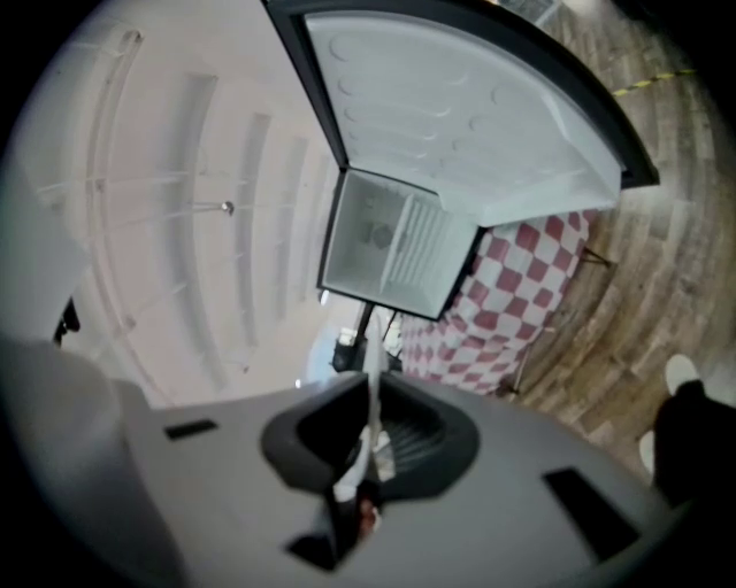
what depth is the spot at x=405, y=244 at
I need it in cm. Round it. 70 cm
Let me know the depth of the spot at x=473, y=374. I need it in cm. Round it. 59 cm
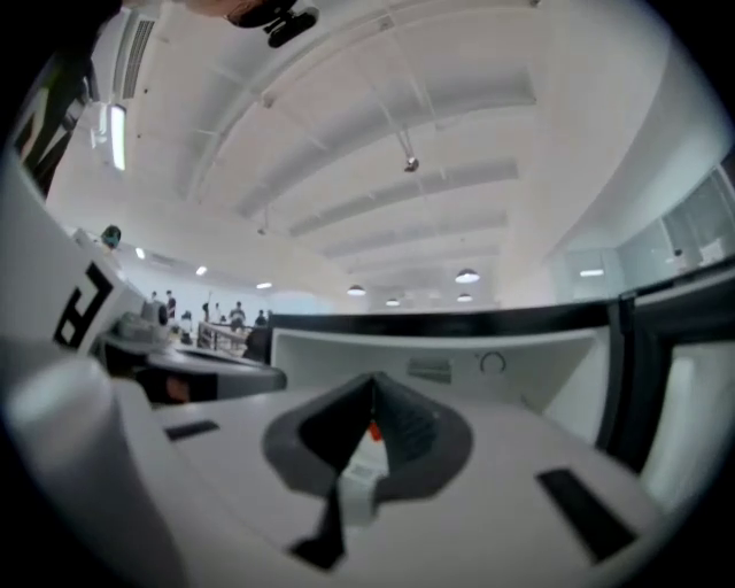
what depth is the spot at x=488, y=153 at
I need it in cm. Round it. 187 cm
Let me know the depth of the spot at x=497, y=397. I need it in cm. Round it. 24 cm
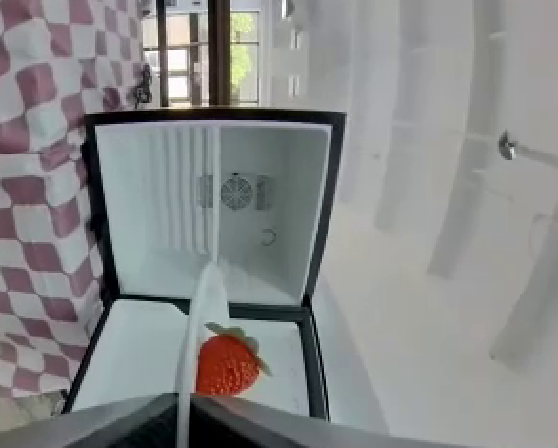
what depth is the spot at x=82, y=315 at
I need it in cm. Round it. 47 cm
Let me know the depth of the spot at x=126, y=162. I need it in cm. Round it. 57 cm
